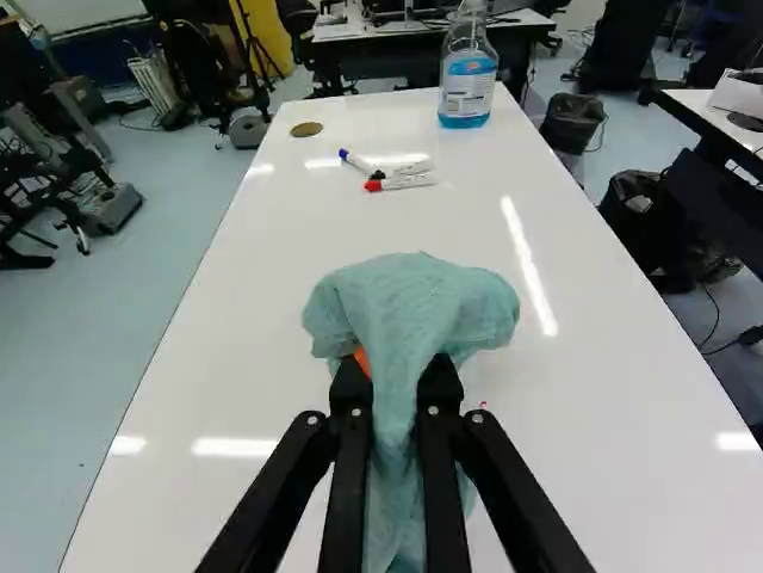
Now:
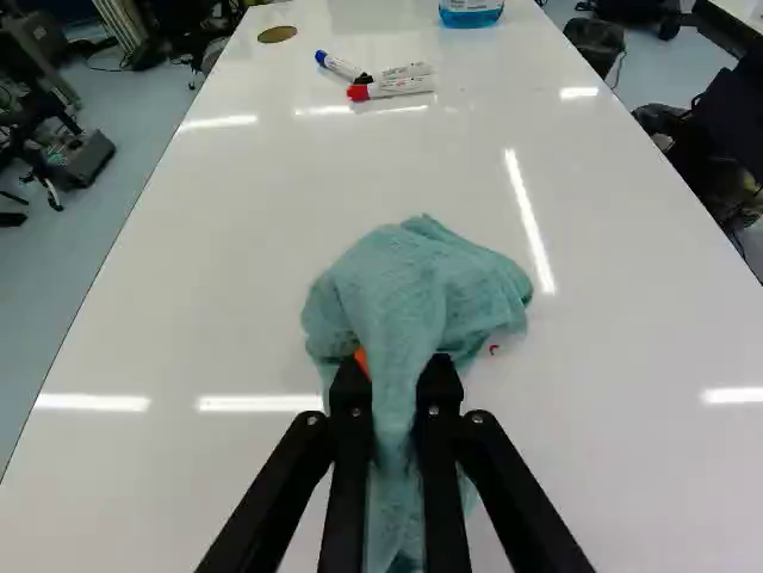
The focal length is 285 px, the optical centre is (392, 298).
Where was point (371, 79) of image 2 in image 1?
[384, 176]
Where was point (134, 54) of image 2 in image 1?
[165, 116]
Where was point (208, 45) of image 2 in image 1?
[234, 112]
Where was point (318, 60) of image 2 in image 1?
[341, 156]
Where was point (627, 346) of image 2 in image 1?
[589, 404]
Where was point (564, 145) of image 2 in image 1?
[539, 232]
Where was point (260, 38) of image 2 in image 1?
[293, 132]
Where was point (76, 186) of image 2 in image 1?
[105, 233]
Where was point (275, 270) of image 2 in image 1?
[310, 335]
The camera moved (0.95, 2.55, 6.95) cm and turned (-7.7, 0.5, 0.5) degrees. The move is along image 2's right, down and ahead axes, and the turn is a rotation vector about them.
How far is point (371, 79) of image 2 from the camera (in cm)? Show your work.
Same point in image 1: (384, 176)
Lens distortion: small
Without the rotation = (384, 176) rotated by (7.7, -0.5, -0.5) degrees = (380, 128)
Shift in y = 128 - 79 = 49 px
Pixels from centre = 128 - 298 = -170 px
Depth = (focal length * move down - pixels from centre * move ahead) / shift = (285 * 2.55 - (-170) * 6.95) / 49 = (726.75 - (-1181.5)) / 49 = 1908.25 / 49 = 38.9 cm
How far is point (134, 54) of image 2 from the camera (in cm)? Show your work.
Same point in image 1: (165, 116)
Lens distortion: too large to triangulate
Estimated depth ≈ 235.2 cm
